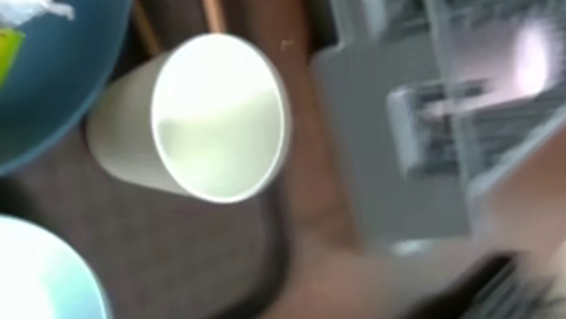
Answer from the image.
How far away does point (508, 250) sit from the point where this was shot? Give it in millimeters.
~642 millimeters
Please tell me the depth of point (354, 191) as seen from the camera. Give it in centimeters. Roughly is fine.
~45 centimeters
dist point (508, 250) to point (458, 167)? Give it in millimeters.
~285 millimeters
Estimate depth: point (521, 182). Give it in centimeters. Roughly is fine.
~67 centimeters
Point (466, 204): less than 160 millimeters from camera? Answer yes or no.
No
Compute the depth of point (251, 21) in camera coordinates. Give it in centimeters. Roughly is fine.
~39 centimeters
